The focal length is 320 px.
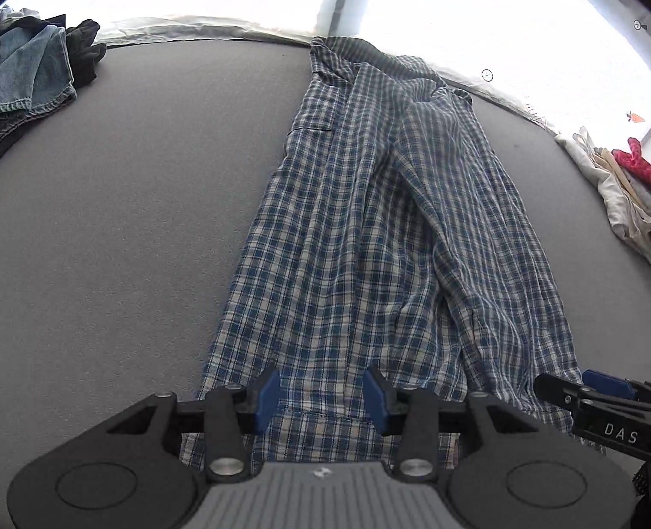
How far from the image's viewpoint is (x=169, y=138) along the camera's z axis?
0.888 feet

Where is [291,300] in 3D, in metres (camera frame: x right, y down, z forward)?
(-0.020, 0.021, 0.187)

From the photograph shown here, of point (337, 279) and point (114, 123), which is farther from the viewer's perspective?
point (114, 123)

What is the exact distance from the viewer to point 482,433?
2.57 inches

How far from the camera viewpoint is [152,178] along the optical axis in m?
0.235

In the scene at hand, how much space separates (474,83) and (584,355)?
0.580 meters

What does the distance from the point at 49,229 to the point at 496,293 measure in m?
0.370

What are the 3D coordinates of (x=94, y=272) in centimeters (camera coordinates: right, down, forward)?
(-15.8, 0.1, 17.7)

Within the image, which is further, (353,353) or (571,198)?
(571,198)

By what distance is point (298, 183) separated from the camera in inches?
9.41

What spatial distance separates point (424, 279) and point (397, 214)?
5.7cm

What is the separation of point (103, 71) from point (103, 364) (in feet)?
1.634

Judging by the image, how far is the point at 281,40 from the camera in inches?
19.27

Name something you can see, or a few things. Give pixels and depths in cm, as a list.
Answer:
- grey felt-covered table (121, 226): 20.3 cm

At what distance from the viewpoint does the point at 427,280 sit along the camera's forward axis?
0.200 meters

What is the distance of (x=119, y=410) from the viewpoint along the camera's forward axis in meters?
0.134

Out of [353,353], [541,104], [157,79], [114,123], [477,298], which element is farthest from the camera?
[541,104]

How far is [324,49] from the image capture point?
0.389 meters
